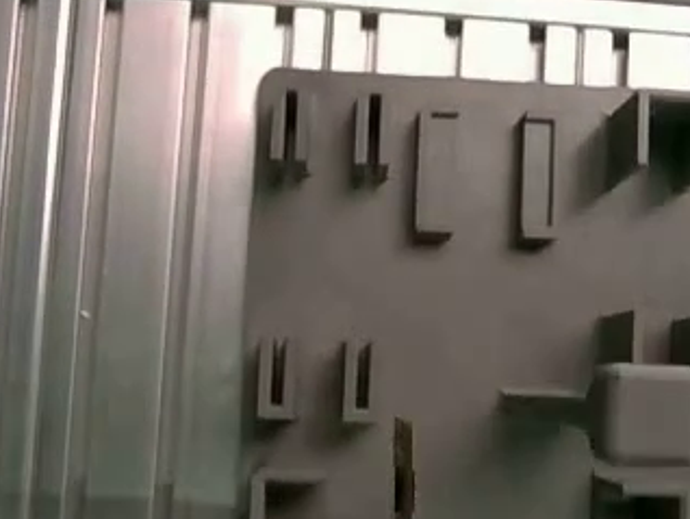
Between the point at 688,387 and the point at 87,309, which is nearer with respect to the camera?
the point at 688,387

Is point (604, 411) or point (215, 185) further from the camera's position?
point (215, 185)

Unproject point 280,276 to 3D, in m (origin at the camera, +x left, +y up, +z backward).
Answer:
(0.029, -0.008, -0.389)

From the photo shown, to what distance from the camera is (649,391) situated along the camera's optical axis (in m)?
0.25

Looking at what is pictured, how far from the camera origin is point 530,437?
379 mm

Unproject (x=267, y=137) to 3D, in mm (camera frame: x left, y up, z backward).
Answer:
(35, 54, -398)

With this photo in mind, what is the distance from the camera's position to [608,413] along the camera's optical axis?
0.25 meters

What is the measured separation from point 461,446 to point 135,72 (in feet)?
0.74

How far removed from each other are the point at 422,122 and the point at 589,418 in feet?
0.56

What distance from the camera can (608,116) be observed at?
0.40m

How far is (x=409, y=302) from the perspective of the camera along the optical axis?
38.8cm

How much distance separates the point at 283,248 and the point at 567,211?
5.12 inches

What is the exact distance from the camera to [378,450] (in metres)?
0.38

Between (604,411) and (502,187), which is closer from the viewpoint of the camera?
(604,411)

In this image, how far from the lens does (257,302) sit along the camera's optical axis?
0.39 metres

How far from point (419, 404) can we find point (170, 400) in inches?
4.42

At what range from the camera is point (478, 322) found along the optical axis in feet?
1.27
